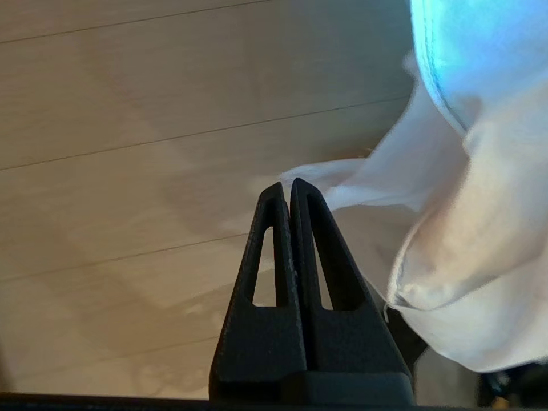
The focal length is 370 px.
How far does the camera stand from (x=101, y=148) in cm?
65.5

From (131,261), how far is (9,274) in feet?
0.74

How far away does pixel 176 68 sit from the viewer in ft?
2.17

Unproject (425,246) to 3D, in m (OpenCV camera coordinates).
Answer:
(0.065, 0.017, 0.161)

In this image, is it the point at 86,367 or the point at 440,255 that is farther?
the point at 86,367

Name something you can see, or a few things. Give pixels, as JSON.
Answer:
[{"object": "duvet", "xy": [488, 200]}]

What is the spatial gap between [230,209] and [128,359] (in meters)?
0.39

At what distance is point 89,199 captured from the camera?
0.68 meters

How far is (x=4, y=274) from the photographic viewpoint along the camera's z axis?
66.9 centimetres

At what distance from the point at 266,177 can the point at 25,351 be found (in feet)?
1.98

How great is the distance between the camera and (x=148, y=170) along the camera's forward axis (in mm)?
688

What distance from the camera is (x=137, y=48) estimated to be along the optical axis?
641 millimetres

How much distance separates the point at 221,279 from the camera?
762mm

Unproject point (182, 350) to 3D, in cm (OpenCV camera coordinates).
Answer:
(-19.8, 31.3, 78.2)

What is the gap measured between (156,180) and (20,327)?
40.6cm

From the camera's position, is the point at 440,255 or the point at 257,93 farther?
the point at 257,93

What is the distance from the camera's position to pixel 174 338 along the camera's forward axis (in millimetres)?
773

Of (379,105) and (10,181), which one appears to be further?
(379,105)
